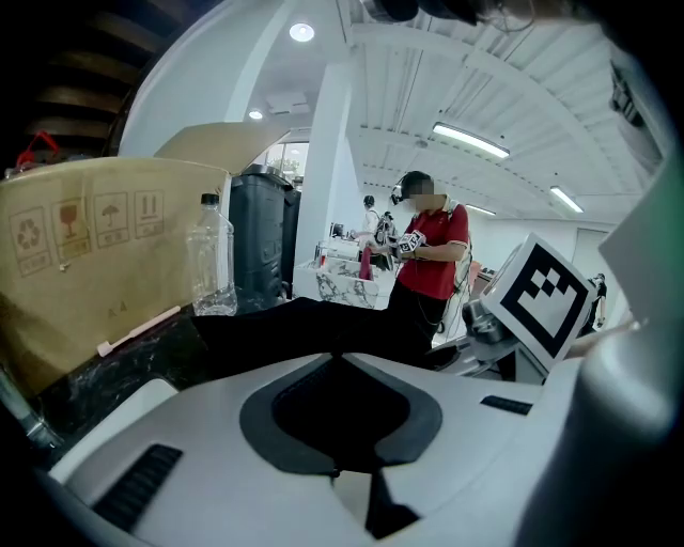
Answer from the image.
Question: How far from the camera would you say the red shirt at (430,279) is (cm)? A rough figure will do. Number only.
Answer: 86

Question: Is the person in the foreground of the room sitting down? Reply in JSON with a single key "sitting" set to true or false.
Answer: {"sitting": false}

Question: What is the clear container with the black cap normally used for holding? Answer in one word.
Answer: Liquid

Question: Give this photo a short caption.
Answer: Fisheye view of a bright white workspace

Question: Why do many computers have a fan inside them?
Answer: The fan moves air over hot parts to keep them from overheating.

